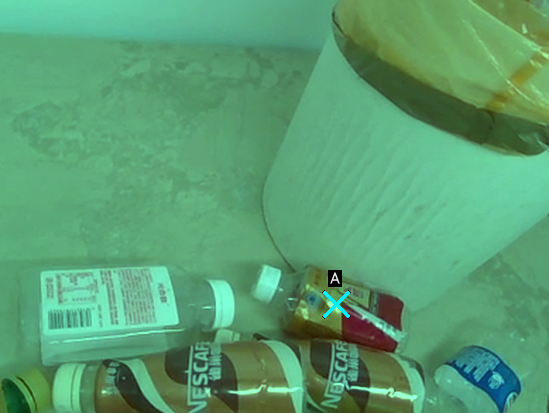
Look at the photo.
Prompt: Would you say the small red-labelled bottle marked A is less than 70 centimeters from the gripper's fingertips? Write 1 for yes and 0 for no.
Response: 1

